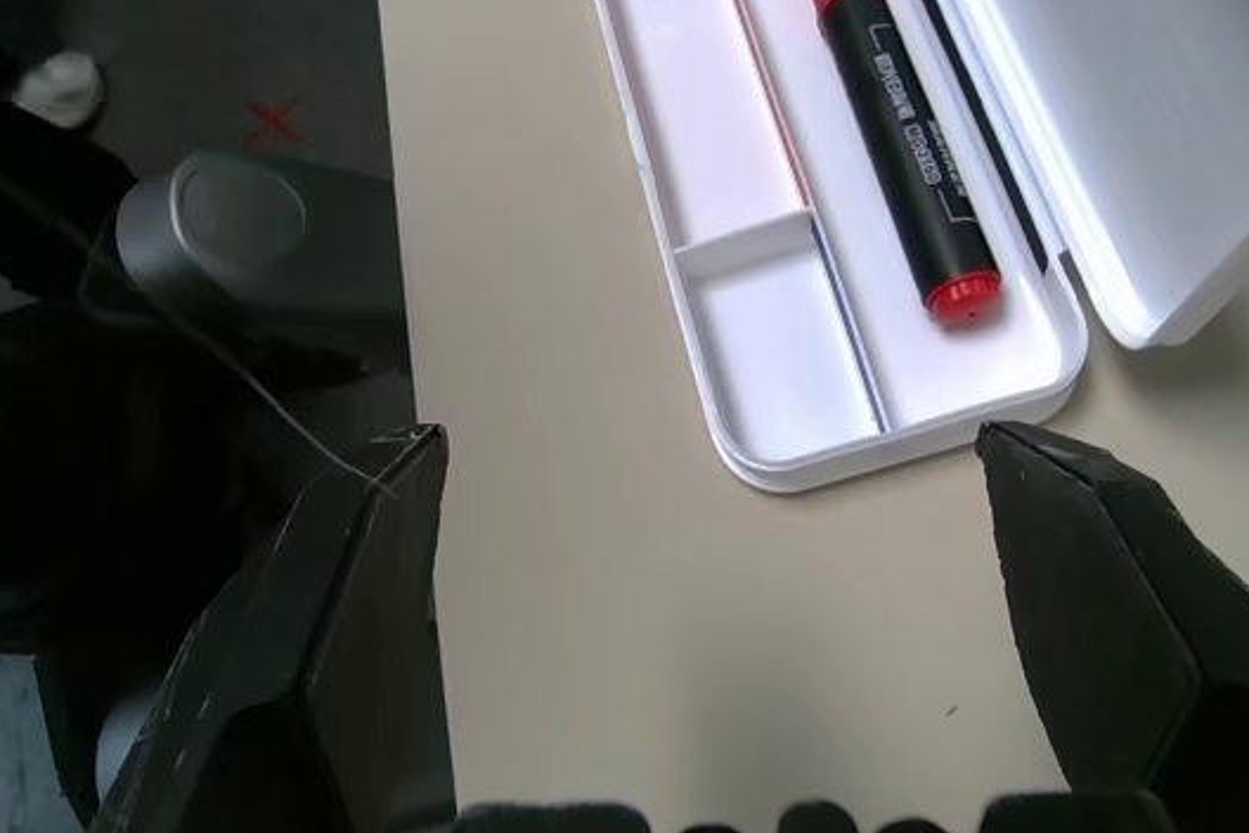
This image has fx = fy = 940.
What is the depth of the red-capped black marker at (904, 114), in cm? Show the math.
Real span ≈ 1.7 cm
Endpoints: (862, 130), (930, 105)
Span in pixels = sqrt((930 - 862)^2 + (130 - 105)^2) = 72 px
Depth = focal length * real span / span in pixels = 940 * 1.7 / 72 = 22.2 cm
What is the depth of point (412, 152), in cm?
27.3
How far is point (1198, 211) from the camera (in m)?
0.161
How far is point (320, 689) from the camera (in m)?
0.077
